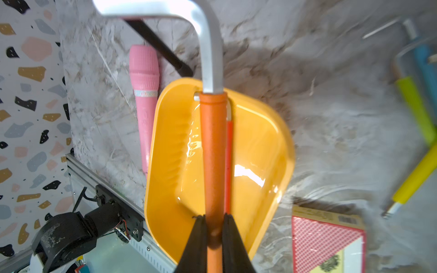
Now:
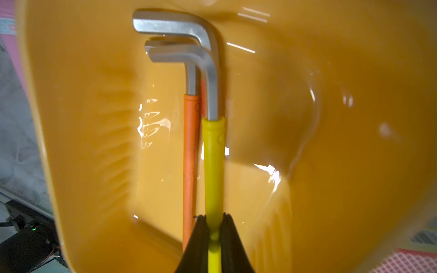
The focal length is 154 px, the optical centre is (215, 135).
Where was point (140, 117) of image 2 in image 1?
[189, 138]
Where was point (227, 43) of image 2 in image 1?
[236, 105]
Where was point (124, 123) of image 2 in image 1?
[181, 140]
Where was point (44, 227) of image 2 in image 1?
[117, 204]
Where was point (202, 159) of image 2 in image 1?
hidden
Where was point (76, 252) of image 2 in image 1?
[148, 209]
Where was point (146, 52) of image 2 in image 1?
[197, 106]
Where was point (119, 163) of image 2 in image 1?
[175, 162]
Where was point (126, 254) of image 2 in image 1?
[171, 221]
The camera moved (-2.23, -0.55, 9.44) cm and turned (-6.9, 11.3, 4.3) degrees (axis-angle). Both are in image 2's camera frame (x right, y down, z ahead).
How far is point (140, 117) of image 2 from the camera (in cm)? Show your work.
Same point in image 1: (189, 138)
Lens distortion: small
Without the rotation = (189, 138) rotated by (6.9, -11.3, -4.3) degrees = (156, 122)
Parallax in x = 156 - 140 = 16 px
Pixels from centre = 156 - 215 = -59 px
Depth = (focal length × move right - pixels from centre × move ahead) / parallax = (154 × (-2.23) - (-59) × 9.44) / 16 = (-343.42 - (-556.96)) / 16 = 213.54 / 16 = 13.3 cm
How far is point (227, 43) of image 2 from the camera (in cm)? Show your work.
Same point in image 1: (236, 105)
Lens distortion: small, but non-square pixels can throw off triangulation
Estimated depth ≈ 9.5 cm
